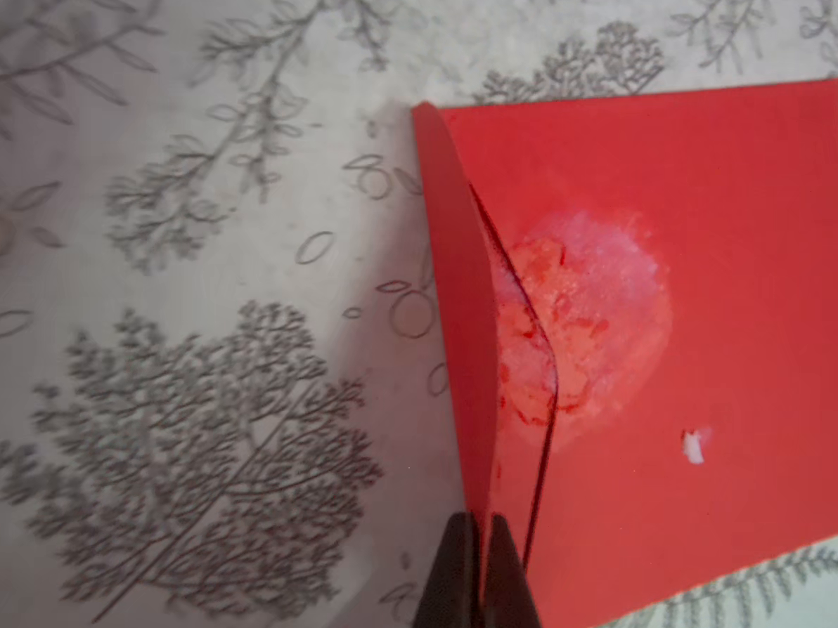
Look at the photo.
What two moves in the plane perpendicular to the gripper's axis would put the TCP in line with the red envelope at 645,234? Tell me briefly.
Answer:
Shift 3.5 cm right and 4.6 cm up.
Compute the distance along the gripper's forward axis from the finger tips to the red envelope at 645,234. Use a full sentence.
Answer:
Measured along the approach axis, the fingertips are short of the red envelope at 645,234 by 3.5 cm.
